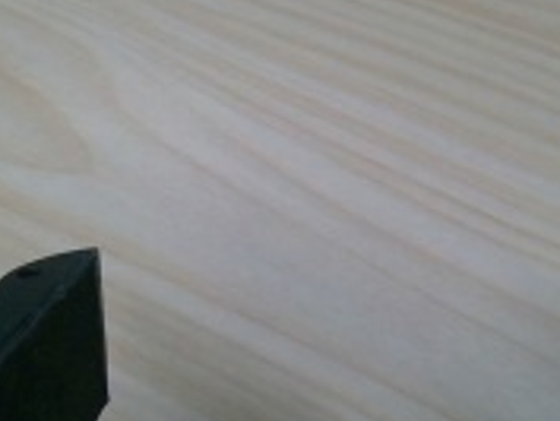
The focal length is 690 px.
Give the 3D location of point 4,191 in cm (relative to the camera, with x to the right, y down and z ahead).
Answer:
(-5.9, -0.4, 14.9)

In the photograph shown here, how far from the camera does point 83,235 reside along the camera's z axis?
0.142 metres

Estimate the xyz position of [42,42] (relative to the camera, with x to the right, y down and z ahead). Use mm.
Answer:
(-59, -42, 174)

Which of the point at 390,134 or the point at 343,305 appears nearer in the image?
the point at 343,305

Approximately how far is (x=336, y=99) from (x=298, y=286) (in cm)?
4.9

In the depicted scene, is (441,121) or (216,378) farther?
(441,121)

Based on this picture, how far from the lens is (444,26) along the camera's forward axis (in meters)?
0.172

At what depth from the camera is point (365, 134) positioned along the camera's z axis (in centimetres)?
15.4

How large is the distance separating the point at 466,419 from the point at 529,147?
6.4cm

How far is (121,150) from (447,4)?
90 mm

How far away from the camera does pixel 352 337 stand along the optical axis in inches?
5.01

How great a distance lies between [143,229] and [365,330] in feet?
0.164

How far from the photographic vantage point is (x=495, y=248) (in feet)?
0.448

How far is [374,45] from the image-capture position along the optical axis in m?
0.169

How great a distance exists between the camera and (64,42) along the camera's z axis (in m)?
0.174

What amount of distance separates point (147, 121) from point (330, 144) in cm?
4.2

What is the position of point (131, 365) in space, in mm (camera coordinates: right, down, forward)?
(-27, 29, 126)

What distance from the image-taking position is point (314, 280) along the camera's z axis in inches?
5.29

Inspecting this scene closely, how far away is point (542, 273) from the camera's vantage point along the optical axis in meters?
0.133

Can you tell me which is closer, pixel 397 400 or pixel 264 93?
pixel 397 400

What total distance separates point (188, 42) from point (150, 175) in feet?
0.133
